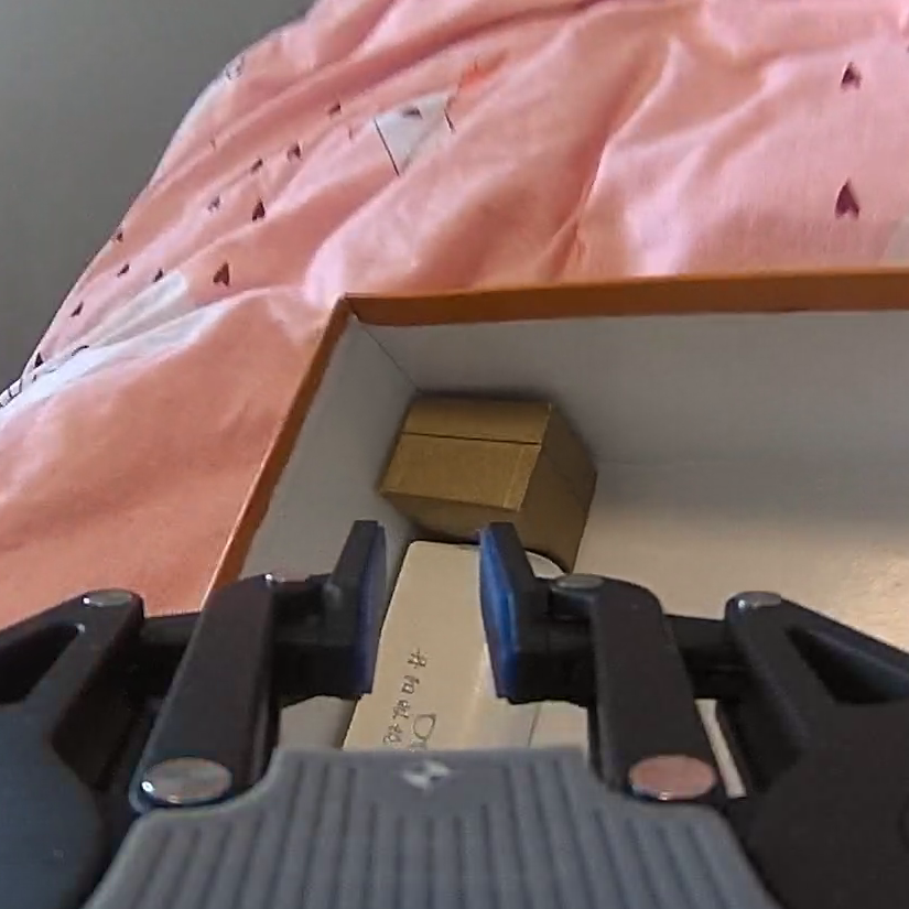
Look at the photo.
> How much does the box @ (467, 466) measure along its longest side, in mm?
78mm
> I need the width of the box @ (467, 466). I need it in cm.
5.3cm
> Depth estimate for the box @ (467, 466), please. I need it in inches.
11.5in
